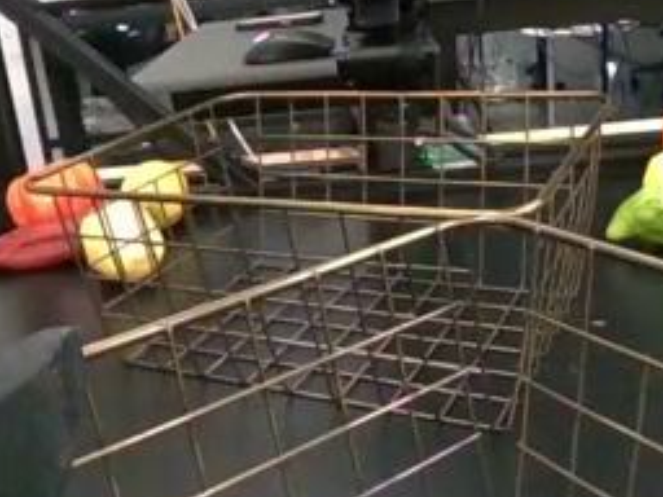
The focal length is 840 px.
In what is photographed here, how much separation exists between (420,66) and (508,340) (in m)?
0.299

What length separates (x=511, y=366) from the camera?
46.2cm

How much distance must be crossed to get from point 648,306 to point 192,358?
27.7 centimetres

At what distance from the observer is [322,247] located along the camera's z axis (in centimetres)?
65.5

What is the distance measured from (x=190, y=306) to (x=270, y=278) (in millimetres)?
66

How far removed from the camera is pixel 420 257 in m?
0.613

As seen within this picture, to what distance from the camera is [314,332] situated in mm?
489

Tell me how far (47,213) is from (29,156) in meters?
0.113

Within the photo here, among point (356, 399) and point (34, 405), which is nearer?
point (34, 405)

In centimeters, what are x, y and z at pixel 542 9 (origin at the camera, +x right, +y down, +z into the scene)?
(27.8, -31.6, 109.5)

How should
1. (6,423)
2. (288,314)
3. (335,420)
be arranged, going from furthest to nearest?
1. (288,314)
2. (335,420)
3. (6,423)

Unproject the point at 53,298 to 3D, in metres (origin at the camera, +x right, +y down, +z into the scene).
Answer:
(-0.205, 0.037, 0.617)

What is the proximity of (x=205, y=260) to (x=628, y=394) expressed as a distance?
13.58 inches

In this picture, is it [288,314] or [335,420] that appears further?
[288,314]

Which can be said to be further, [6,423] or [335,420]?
[335,420]

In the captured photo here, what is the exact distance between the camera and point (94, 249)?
24.10 inches

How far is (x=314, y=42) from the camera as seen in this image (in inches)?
44.86

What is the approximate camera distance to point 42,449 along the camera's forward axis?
0.307 feet

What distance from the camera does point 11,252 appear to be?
67.5cm

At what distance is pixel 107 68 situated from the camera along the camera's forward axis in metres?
0.768

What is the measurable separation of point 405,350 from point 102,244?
0.252 m

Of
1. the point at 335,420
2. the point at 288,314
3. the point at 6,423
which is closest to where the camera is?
the point at 6,423

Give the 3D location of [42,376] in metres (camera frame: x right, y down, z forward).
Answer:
(-0.032, 0.014, 0.093)
